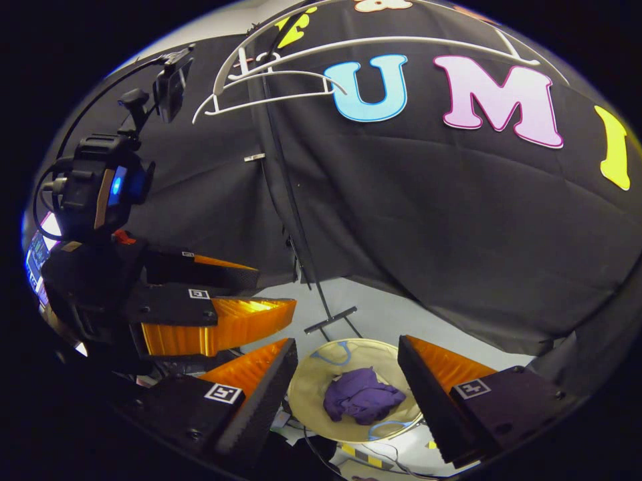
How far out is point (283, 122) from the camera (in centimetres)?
84.7

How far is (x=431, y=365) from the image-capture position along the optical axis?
0.287 feet

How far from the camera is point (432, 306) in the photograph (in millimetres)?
923

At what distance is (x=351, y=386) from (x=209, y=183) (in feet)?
3.828

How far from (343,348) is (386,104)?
822 millimetres

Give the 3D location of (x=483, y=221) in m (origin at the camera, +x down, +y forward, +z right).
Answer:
(-0.071, 0.521, 0.494)

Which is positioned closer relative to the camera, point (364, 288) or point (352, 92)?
point (352, 92)

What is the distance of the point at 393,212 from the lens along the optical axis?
2.536 ft

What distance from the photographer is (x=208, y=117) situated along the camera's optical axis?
30.44 inches

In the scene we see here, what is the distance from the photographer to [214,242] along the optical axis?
111.6cm

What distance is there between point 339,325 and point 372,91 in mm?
1126

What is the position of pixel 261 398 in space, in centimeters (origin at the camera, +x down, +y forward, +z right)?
(8.1, 7.0, -3.0)

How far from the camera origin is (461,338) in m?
0.769

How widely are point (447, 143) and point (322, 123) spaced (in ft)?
1.601

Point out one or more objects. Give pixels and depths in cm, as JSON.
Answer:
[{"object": "crumpled purple garment", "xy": [360, 396], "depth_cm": 51.3}, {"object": "black rack pole", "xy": [291, 200], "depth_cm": 63.6}, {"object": "round cream laundry hamper", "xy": [308, 390], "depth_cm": 51.3}]

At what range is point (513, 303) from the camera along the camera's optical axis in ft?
1.805

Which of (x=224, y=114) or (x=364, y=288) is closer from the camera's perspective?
(x=224, y=114)

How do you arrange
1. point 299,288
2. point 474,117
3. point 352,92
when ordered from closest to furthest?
point 474,117, point 352,92, point 299,288
